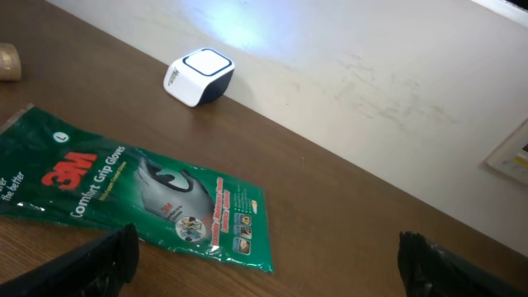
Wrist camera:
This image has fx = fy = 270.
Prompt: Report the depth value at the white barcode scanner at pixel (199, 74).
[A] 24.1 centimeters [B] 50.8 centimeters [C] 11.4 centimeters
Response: B

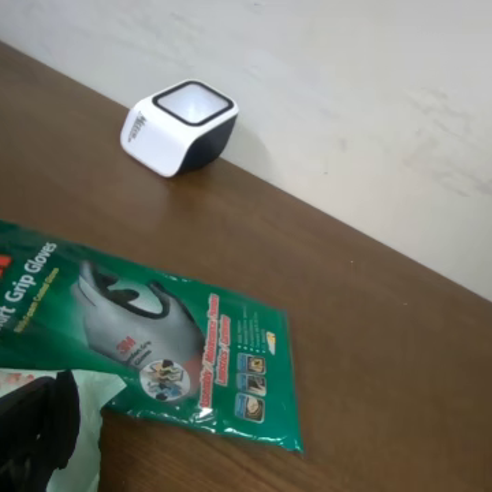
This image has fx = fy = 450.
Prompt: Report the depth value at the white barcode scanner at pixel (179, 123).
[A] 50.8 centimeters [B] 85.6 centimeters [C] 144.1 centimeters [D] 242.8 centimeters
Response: A

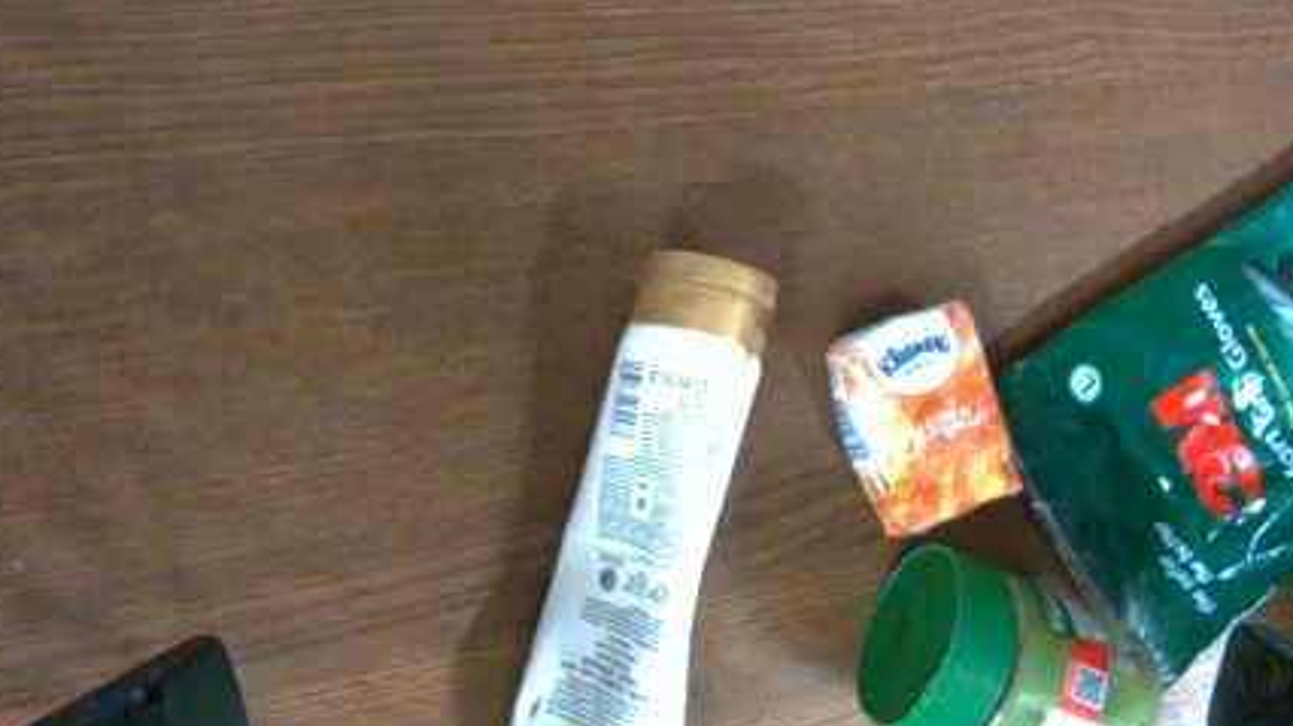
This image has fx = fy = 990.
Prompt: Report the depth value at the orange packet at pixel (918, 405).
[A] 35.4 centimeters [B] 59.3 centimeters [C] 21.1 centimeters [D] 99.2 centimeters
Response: A

